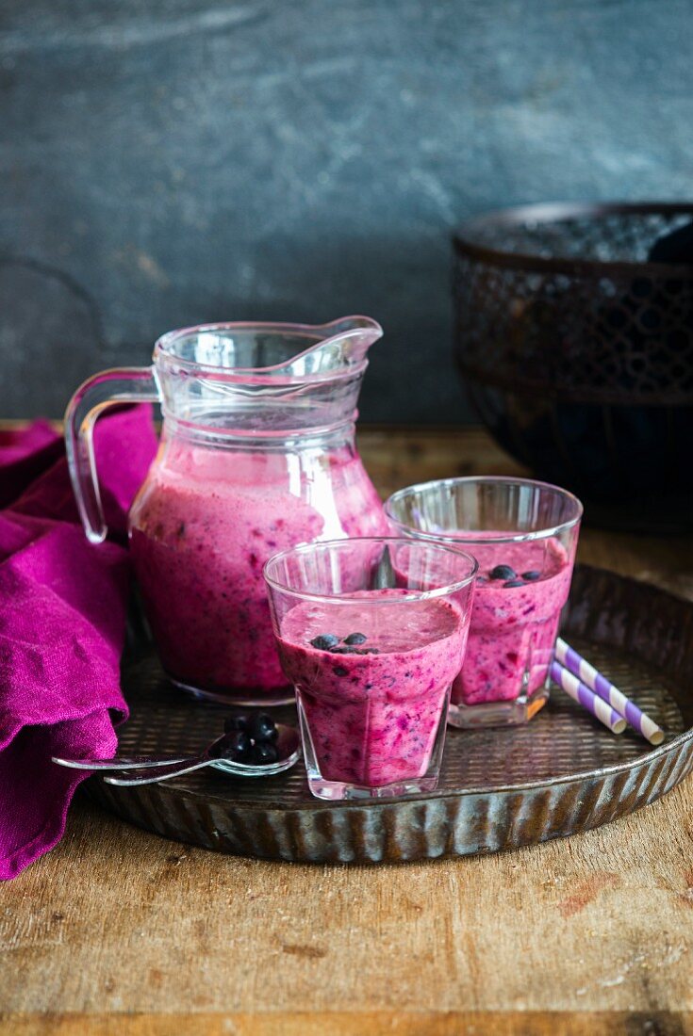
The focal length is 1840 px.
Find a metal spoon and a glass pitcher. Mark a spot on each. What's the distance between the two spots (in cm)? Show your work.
Metal spoon: at (192, 763), depth ≈ 69.6 cm
Glass pitcher: at (234, 485), depth ≈ 75.5 cm
Gap across the image ≈ 10.7 cm
Depth gap = 75.5 - 69.6 = 5.9 cm
Total distance = √(gap across the image² + depth gap²) = √(10.7² + 5.9²) = 12.2 cm
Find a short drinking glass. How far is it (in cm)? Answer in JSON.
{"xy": [371, 656], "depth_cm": 67.3}
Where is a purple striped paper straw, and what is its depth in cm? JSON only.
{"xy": [608, 692], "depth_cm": 76.2}
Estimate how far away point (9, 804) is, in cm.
70.0
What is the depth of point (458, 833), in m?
0.68
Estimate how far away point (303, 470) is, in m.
0.76
